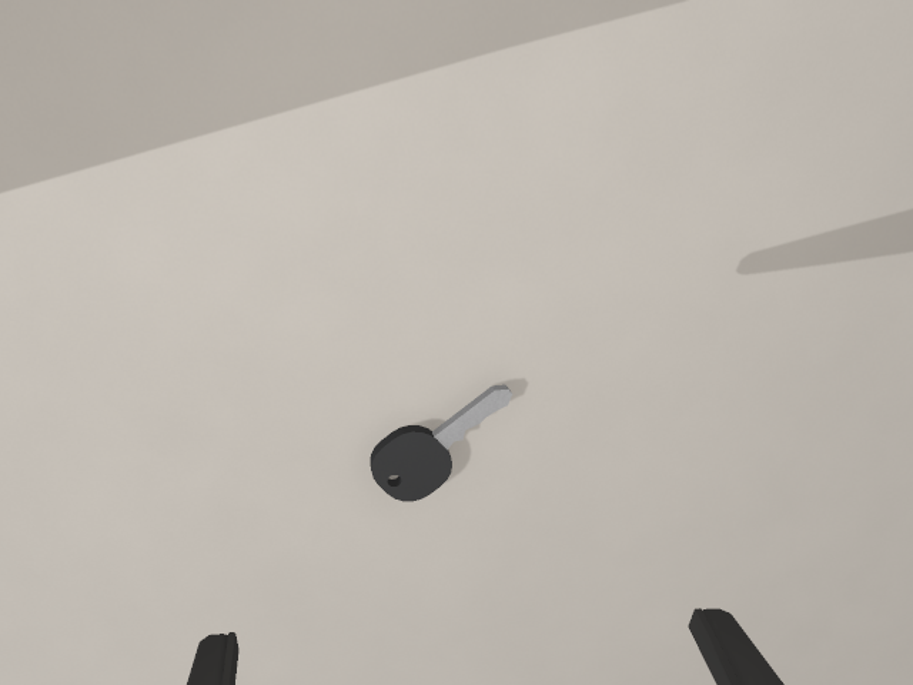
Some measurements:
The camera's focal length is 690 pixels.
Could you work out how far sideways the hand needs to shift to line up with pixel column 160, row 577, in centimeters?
left 7.3

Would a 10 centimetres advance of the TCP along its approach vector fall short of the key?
no

